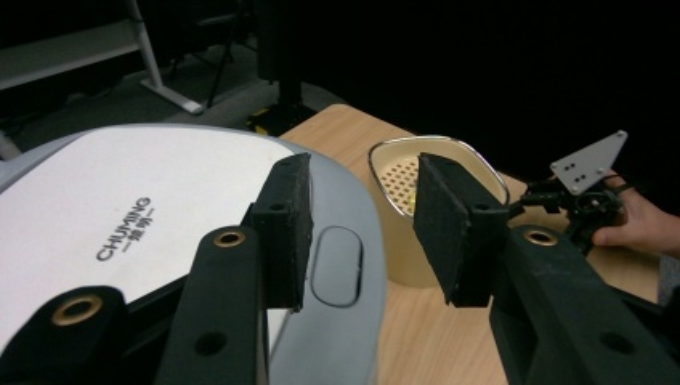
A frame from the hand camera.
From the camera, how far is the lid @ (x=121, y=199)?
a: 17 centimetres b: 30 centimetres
a
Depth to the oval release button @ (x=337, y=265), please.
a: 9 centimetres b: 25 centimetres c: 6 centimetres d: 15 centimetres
d
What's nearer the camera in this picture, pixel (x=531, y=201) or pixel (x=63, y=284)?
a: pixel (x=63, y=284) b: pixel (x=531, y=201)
a
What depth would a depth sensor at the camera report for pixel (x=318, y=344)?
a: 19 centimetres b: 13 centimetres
b
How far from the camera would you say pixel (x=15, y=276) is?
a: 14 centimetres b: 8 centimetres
a
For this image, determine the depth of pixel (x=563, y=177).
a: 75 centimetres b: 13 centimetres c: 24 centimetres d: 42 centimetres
d
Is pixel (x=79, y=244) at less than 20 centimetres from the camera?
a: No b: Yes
b
